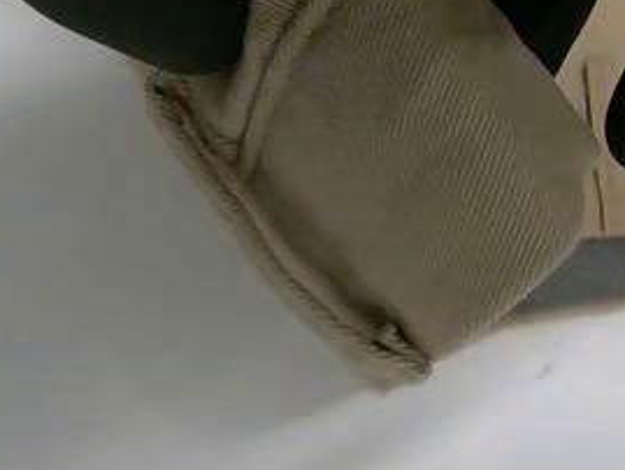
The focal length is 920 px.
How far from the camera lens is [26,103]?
0.737 ft

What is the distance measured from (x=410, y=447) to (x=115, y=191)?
103 millimetres

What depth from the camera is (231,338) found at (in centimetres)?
23.6

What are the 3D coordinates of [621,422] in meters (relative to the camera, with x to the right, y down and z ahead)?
(0.095, 0.057, 0.281)

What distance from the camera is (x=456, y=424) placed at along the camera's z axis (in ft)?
0.846

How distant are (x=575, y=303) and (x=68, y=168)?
15.5 cm

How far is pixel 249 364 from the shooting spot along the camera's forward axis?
237mm

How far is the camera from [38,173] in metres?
0.224

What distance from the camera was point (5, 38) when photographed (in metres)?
0.225

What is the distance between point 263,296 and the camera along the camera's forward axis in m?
0.241

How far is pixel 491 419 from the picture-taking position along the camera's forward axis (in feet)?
0.860

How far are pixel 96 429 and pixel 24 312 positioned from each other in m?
0.032

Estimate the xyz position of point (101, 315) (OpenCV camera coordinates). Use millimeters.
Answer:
(-50, 19, 225)

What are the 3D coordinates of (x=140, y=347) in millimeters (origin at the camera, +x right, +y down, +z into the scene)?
(-41, 27, 227)

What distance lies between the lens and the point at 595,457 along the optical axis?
27.5 cm
